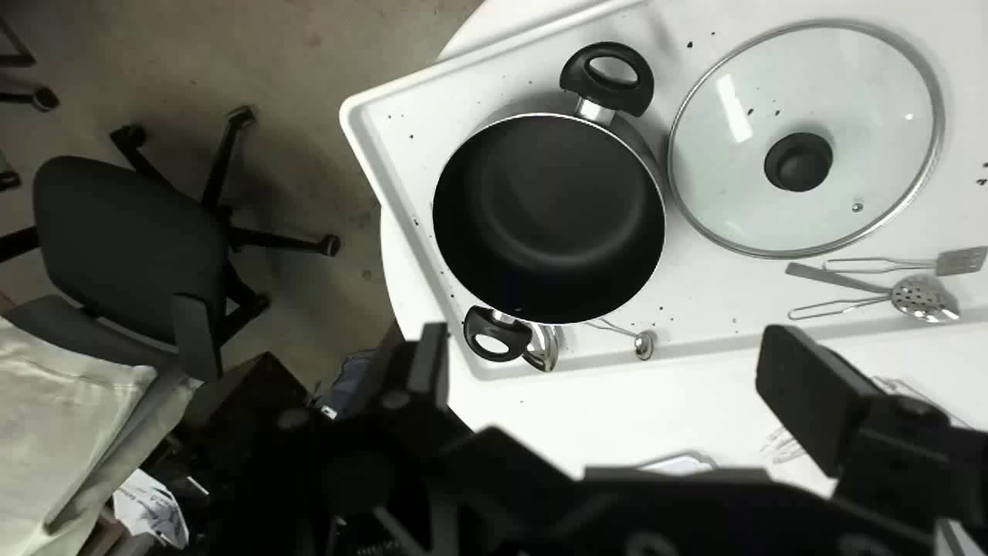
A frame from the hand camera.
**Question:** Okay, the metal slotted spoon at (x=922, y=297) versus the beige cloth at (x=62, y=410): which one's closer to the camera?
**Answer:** the metal slotted spoon

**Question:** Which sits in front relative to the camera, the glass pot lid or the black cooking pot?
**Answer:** the glass pot lid

